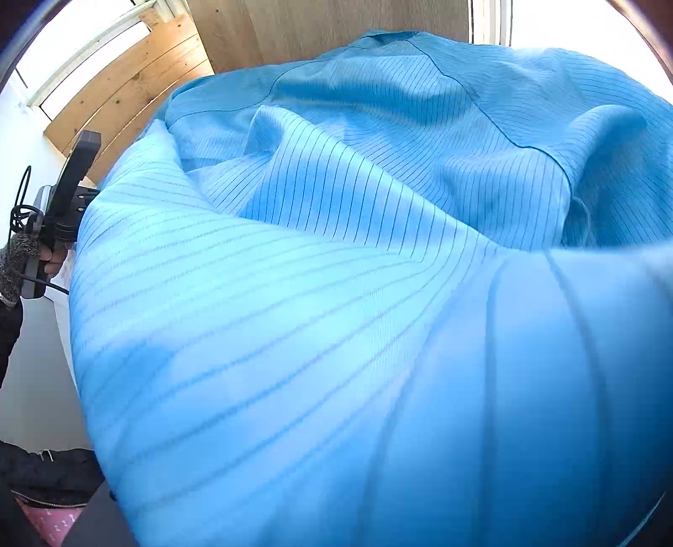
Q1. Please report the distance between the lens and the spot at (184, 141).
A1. Roughly 26 cm

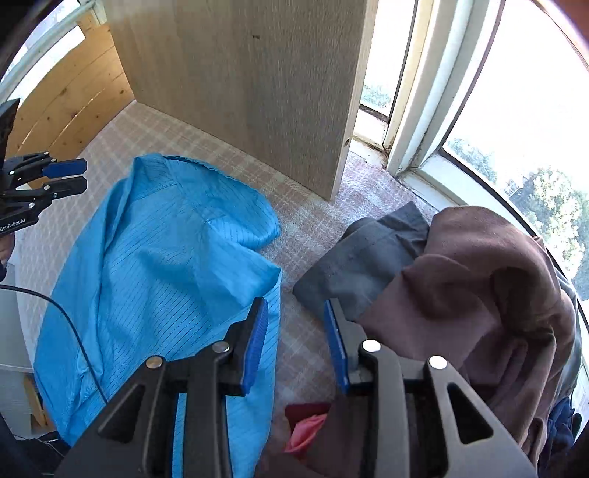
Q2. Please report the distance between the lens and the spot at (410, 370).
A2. Roughly 6 cm

